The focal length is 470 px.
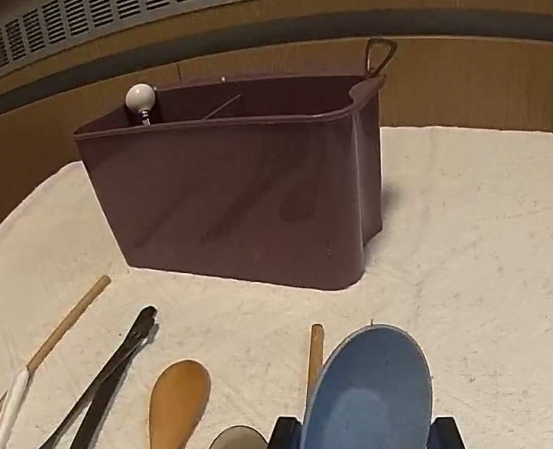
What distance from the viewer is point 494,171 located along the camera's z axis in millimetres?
349

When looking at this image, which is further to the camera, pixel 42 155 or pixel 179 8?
pixel 42 155

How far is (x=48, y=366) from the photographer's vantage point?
258mm

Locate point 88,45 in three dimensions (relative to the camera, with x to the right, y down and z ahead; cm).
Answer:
(-23.0, -22.0, 50.3)

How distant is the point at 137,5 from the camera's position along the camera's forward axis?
0.463 meters

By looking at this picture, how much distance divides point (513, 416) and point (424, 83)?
0.347 meters

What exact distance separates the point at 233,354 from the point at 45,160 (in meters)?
0.518

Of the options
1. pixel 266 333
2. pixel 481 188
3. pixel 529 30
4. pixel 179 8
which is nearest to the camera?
pixel 266 333

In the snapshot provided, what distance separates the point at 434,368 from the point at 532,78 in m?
0.334

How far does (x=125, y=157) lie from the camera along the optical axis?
27.1 cm

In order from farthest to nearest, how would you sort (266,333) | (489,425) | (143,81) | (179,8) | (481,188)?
1. (143,81)
2. (179,8)
3. (481,188)
4. (266,333)
5. (489,425)

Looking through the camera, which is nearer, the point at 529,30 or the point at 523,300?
the point at 523,300

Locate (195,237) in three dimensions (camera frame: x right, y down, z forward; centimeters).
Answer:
(-4.9, 0.7, 28.2)

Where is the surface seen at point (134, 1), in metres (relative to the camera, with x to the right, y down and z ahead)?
(-0.164, -0.249, 0.461)

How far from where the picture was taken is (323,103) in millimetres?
281

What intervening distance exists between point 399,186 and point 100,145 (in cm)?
21.7

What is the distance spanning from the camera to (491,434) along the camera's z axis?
6.43 inches

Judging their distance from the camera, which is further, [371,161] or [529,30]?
[529,30]

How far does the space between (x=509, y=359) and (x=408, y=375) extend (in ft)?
0.320

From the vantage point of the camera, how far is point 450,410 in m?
0.179

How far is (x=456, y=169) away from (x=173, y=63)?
32.8 cm

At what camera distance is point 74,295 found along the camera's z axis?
1.035 ft

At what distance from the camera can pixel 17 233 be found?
0.425 meters
